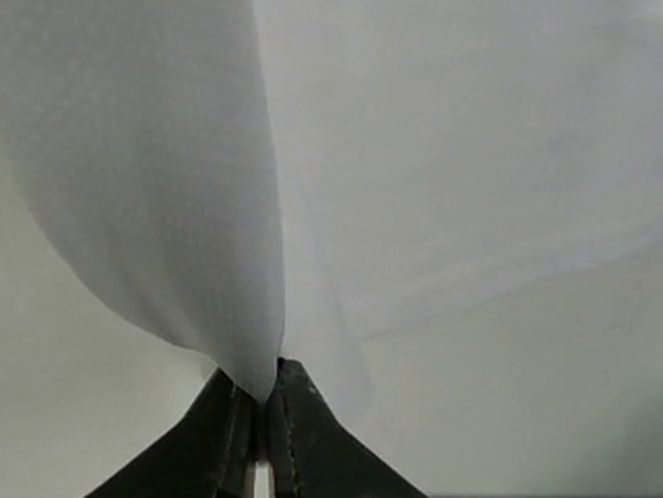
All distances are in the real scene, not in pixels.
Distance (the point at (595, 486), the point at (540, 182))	193 millimeters
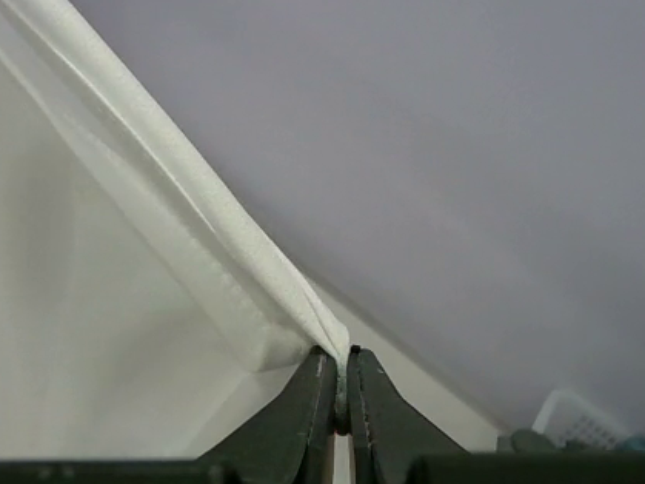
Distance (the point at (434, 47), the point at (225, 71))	315 millimeters
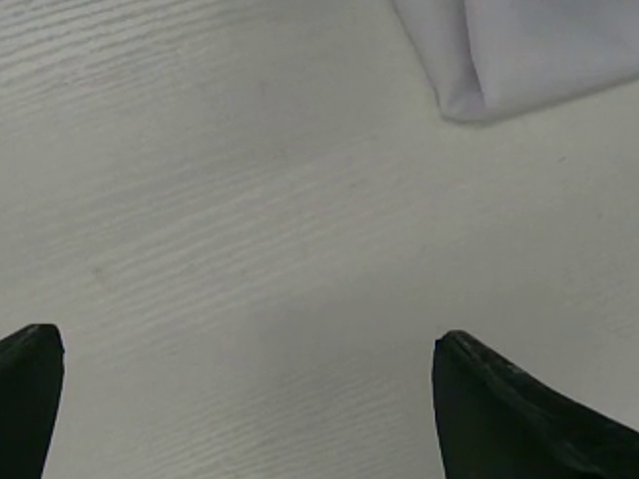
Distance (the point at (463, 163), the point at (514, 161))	19 millimeters
